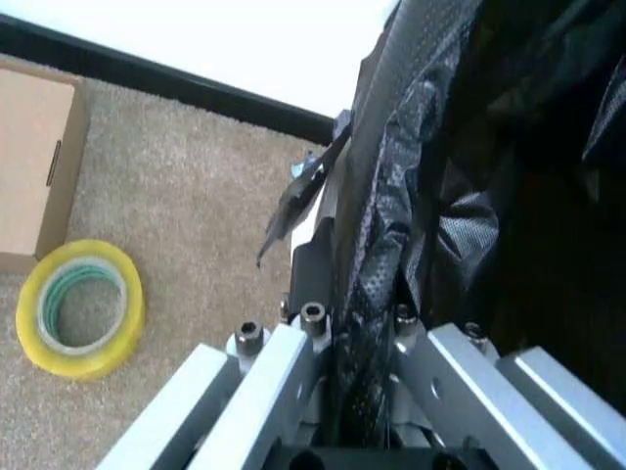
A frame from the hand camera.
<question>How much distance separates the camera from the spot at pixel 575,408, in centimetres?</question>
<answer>6.8 cm or so.</answer>
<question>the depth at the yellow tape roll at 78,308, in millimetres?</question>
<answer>Maybe 401 mm.</answer>
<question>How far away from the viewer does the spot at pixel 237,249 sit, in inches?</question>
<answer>The spot at pixel 237,249 sits about 19.5 in away.</answer>
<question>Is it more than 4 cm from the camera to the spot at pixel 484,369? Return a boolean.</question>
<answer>True</answer>
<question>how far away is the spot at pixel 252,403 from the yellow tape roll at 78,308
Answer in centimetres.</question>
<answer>My estimate is 43.9 cm.</answer>
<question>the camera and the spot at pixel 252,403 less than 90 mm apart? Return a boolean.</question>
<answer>True</answer>
